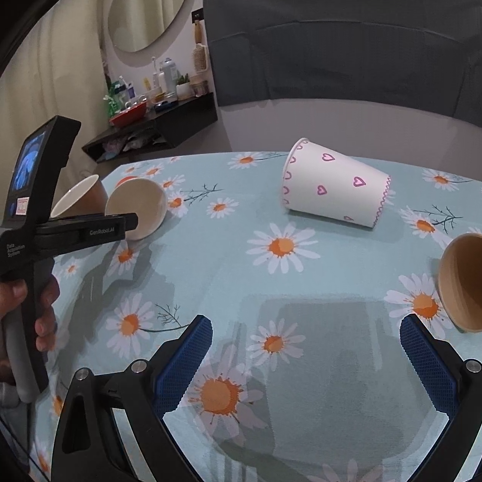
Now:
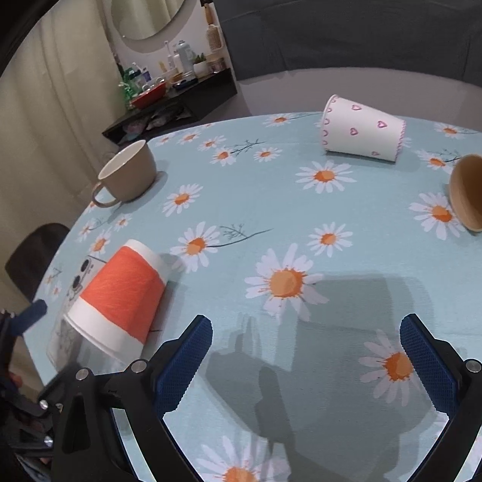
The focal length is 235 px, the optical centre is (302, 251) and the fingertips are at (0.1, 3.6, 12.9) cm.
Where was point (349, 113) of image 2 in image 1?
[318, 164]
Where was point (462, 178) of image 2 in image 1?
[457, 260]
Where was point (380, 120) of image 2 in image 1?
[356, 175]
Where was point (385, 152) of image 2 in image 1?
[361, 217]
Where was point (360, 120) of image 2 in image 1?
[331, 175]
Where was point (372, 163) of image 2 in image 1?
[344, 229]
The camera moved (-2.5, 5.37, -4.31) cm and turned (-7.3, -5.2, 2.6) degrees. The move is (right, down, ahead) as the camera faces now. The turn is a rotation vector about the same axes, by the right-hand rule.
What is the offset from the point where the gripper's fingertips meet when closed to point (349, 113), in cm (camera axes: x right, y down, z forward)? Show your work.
In image 1: (318, 164)
Lens distortion: too large to triangulate
Estimated depth ≈ 22.2 cm
Right of the camera ≈ 5.1 cm
Down from the camera ≈ -15.2 cm
From the fingertips = (right, down, depth) - fingertips = (5.1, -15.2, 22.2) - (0.1, 3.6, 12.9) = (5.0, -18.8, 9.3) cm
Would closing now pinch that exact spot? no
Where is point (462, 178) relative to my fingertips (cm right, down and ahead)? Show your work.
In image 1: (457, 260)
Lens distortion: too large to triangulate
Estimated depth ≈ 18.7 cm
Right of the camera ≈ 16.0 cm
Down from the camera ≈ -7.4 cm
From the fingertips = (right, down, depth) - fingertips = (16.0, -7.4, 18.7) - (0.1, 3.6, 12.9) = (15.9, -11.0, 5.8) cm
Would closing now pinch that exact spot? no
